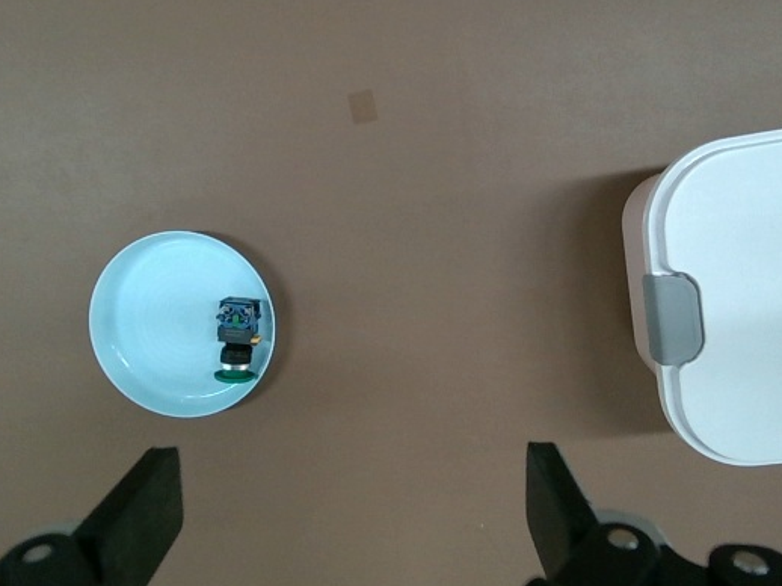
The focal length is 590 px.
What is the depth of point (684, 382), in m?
0.408
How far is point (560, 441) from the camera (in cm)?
57.4
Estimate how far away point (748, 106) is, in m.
0.536
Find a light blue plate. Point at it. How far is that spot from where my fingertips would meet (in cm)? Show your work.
Where the fingertips would meet: at (357, 455), depth ≈ 16.4 cm
Light blue plate: at (156, 296), depth ≈ 58.4 cm
Ahead = object depth − fingertip depth = 58.4 − 16.4 = 42.0 cm
Right of the fingertips ≈ -22.8 cm
Down from the fingertips ≈ 0.0 cm
Straight-line distance = √(ahead² + right² + down²) = √(42.0² + (-22.8)² + 0.0²) = 47.8 cm
